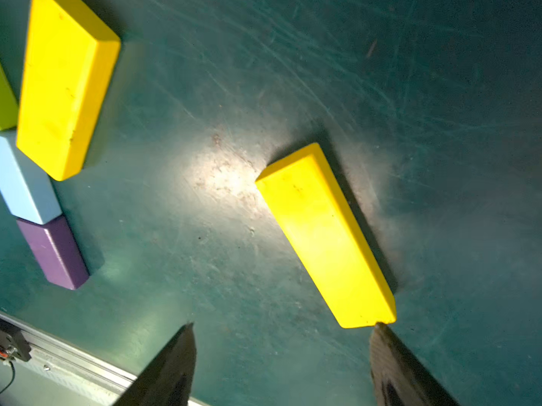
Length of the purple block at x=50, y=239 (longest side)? I'd put the purple block at x=50, y=239 at 56 mm.
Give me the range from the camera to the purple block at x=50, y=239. Somewhere near 179 mm.
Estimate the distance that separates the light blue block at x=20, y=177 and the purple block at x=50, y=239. Just about 45 mm.
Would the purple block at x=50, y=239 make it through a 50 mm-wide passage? Yes.
